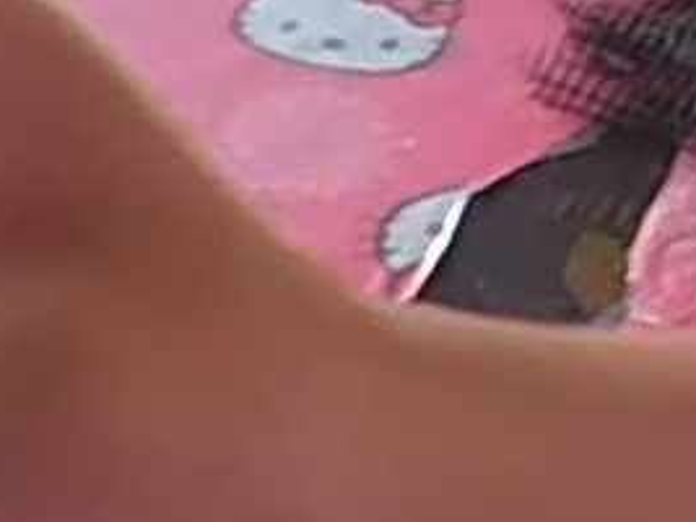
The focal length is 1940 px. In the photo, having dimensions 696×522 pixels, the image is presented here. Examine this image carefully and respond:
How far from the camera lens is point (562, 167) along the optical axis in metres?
0.692

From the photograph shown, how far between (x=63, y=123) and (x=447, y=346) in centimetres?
8.2

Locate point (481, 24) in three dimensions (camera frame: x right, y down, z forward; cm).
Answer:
(5.2, -9.2, 76.1)

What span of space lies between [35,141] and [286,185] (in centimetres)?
46.9

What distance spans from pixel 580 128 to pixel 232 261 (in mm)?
475

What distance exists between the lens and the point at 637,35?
0.753 metres

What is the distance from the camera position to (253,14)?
763 mm

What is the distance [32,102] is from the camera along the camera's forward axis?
231 mm

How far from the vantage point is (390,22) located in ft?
2.495

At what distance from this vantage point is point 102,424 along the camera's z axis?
0.233 metres

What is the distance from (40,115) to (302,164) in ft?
1.548

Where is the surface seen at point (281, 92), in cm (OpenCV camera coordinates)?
(-2.4, -6.2, 73.0)

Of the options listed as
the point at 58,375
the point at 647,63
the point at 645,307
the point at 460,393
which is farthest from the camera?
the point at 647,63

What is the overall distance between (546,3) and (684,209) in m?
0.133

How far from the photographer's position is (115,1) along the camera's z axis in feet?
2.545

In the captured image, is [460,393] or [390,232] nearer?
[460,393]

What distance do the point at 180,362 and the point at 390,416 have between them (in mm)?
43

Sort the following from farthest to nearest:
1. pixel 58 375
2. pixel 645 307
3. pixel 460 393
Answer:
pixel 645 307, pixel 460 393, pixel 58 375

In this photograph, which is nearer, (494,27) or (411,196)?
(411,196)

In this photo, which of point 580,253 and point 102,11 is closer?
point 580,253

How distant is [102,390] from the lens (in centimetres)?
23.0

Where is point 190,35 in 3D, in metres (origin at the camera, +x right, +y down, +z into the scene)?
(-0.058, -0.085, 0.750)

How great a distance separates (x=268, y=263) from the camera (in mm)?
252
